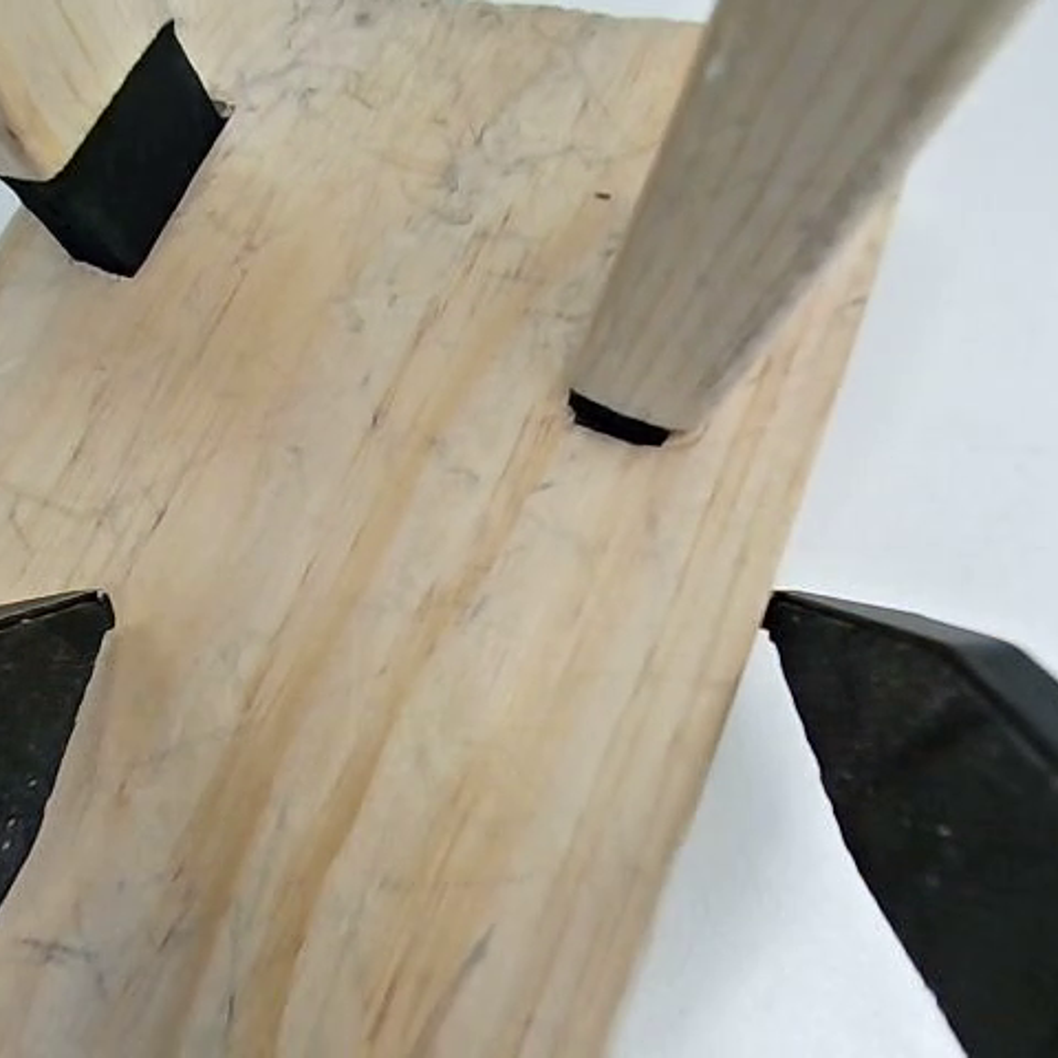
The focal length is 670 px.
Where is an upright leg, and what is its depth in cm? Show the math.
Position in the image: (781, 199)
Opposite edges: (677, 110), (852, 233)
Size in the image = sqrt((852 - 677)**2 + (233 - 110)**2) = 214 px
Physical size ~ 2.0 cm
Distance = focal length * physical size / size in the image = 670 * 2.0 / 214 = 6.3 cm
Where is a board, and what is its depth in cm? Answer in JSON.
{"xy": [364, 620], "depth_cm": 9.6}
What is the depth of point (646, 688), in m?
0.088
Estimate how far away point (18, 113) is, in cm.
9.8
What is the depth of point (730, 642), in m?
0.088
